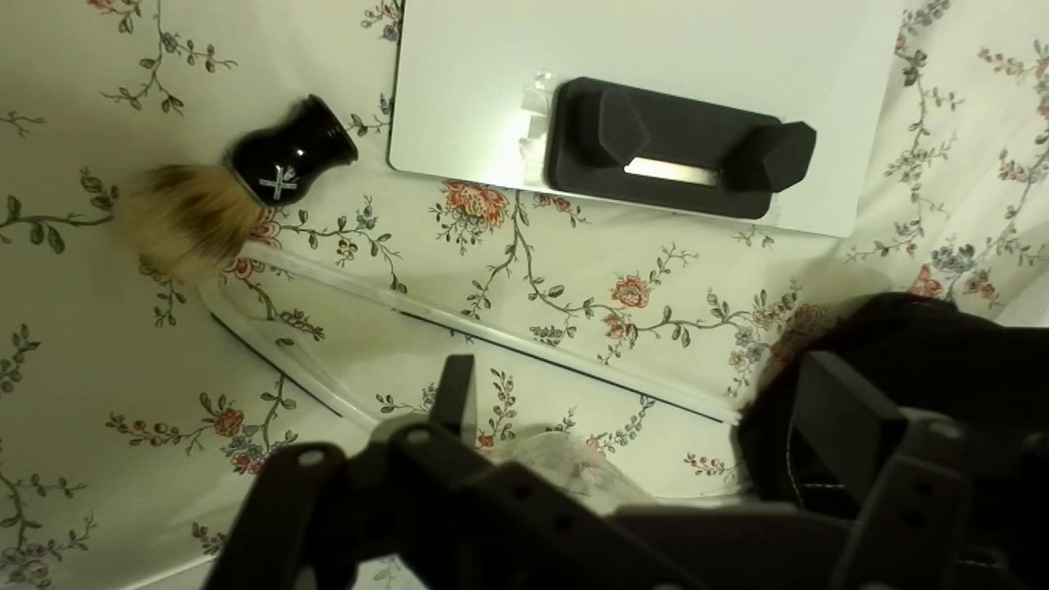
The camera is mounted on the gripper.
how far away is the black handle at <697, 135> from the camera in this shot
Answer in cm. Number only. 35.3
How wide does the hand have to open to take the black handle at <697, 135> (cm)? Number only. 6.4
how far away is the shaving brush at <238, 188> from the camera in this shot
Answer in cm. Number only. 27.8
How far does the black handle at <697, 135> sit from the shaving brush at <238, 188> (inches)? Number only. 9.8
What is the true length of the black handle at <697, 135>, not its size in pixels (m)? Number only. 0.150
